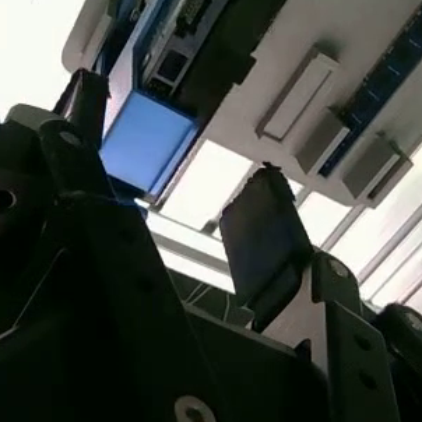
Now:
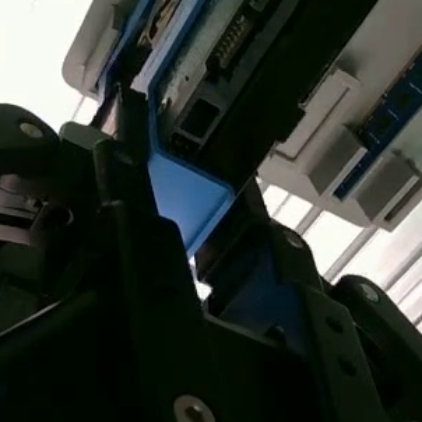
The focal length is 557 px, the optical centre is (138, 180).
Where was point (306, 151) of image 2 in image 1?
[293, 132]
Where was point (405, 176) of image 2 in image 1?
[387, 155]
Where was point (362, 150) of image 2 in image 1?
[344, 130]
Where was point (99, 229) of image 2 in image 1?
moved
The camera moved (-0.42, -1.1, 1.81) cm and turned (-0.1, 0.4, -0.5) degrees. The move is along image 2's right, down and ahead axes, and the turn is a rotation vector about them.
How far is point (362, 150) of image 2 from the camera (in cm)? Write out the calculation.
Same point in image 1: (344, 130)
Lens distortion: small
Without the rotation = (344, 130) rotated by (0.1, -0.4, 0.5) degrees = (340, 131)
Disparity in x = 340 - 362 = -22 px
Pixels from centre = 340 - 138 = 202 px
Depth = (focal length × move right - pixels from centre × move ahead) / disparity = (557 × (-0.42) - 202 × 1.81) / (-22) = (-233.94 - 365.62) / (-22) = -599.56 / (-22) = 27.3 cm
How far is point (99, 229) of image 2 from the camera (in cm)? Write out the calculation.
Same point in image 1: it moved, so can't triangulate
Depth by eye ≈ 9.2 cm
